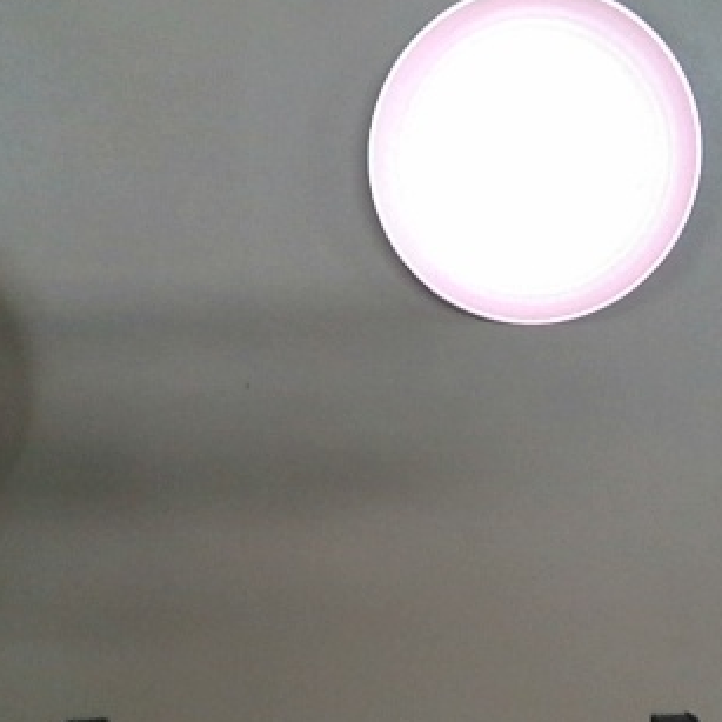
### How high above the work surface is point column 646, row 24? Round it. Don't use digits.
One inch

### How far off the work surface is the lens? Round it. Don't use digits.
Twenty-three inches

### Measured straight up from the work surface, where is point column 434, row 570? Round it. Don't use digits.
Zero inches

